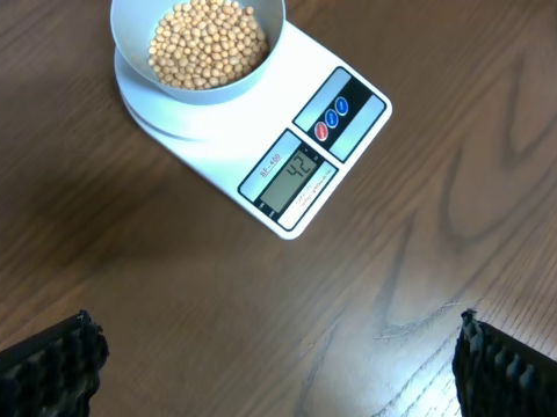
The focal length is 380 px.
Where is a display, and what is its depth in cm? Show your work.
Pixel: (298, 168)
Edges: (269, 205), (308, 157)
Apparent span = √((308 − 269)² + (205 − 157)²) = 62 px
Physical span ≈ 5.1 cm
Depth = focal length × physical span / apparent span = 380 × 5.1 / 62 = 31.3 cm
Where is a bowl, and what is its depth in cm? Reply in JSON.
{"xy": [136, 28], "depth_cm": 27.6}
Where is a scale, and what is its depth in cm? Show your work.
Pixel: (273, 144)
Edges: (189, 166), (296, 29)
Apparent span = √((296 − 189)² + (166 − 29)²) = 174 px
Physical span ≈ 15.1 cm
Depth = focal length × physical span / apparent span = 380 × 15.1 / 174 = 33.0 cm
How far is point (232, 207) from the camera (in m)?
0.318
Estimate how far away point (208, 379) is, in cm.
29.2
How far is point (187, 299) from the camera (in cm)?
30.3
